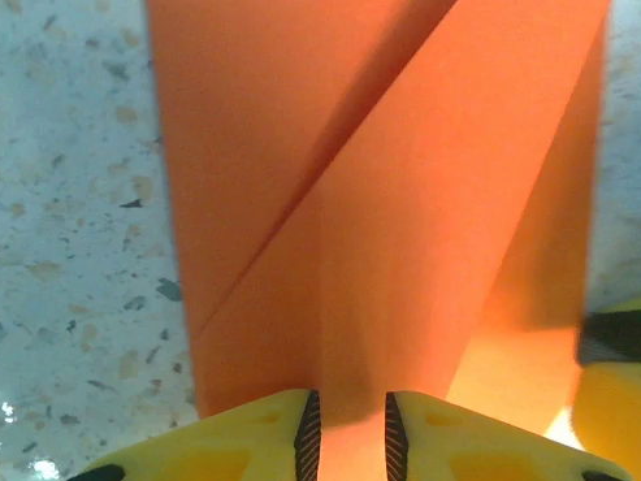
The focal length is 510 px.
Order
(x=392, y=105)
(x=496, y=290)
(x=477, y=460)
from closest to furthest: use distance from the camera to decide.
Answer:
(x=477, y=460)
(x=392, y=105)
(x=496, y=290)

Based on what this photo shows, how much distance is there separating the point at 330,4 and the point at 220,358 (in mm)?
65

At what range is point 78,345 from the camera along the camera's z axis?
3.39 inches

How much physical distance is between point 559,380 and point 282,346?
76 mm

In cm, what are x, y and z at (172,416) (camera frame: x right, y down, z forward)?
(-2.7, 3.2, 9.5)

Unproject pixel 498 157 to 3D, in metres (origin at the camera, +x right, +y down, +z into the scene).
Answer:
(0.036, -0.017, 0.100)

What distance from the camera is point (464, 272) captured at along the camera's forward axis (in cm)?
10.3

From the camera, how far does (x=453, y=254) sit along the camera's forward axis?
0.101 m

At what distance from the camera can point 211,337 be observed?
0.092 meters

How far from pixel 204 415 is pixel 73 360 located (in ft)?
0.082

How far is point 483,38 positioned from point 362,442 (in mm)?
83

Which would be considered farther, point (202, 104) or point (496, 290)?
point (496, 290)

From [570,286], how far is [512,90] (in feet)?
0.168

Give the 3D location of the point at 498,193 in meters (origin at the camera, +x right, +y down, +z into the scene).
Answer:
(0.037, -0.010, 0.102)

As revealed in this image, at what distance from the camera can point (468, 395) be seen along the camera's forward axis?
0.116 metres

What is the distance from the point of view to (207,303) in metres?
0.091

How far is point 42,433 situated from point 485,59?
103mm

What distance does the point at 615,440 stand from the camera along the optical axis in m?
0.091

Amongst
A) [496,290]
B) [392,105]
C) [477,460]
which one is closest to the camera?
[477,460]

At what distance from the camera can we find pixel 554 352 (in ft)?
0.402

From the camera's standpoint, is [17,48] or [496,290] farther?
[496,290]

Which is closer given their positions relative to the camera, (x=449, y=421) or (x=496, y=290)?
(x=449, y=421)

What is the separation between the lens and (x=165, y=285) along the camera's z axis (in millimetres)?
88
